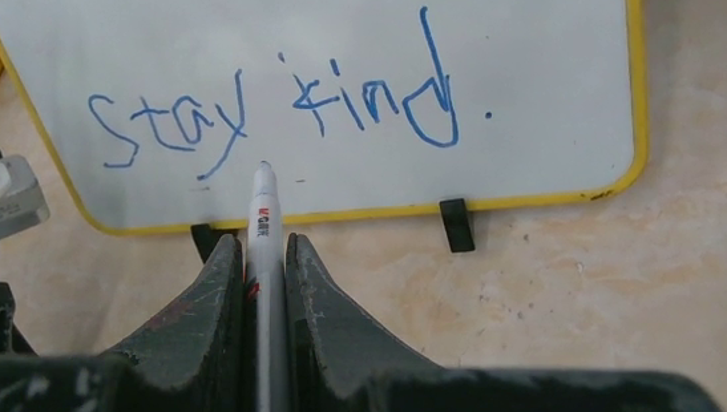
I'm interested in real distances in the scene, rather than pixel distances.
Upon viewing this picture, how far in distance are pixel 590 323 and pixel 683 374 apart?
0.043 meters

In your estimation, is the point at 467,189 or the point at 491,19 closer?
the point at 491,19

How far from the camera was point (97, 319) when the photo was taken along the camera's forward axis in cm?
39.2

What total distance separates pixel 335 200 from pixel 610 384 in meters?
0.298

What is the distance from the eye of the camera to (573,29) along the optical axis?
0.258 meters

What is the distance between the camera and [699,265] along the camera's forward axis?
0.305 m

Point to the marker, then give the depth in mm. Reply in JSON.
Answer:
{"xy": [263, 215], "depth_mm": 158}

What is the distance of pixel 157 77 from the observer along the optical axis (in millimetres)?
315

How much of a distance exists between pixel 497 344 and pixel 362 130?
13.2 centimetres

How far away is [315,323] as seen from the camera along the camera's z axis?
9.0cm

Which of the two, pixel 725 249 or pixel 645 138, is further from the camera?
pixel 725 249

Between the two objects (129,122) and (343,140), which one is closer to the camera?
(343,140)

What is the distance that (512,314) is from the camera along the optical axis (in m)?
0.320

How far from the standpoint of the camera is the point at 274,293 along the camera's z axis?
0.385 feet

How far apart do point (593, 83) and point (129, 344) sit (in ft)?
0.799

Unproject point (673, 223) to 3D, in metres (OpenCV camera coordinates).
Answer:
(0.156, 0.008, 0.315)

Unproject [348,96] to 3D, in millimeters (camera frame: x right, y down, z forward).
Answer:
(-8, -57, 297)

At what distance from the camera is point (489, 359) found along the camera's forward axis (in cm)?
31.5
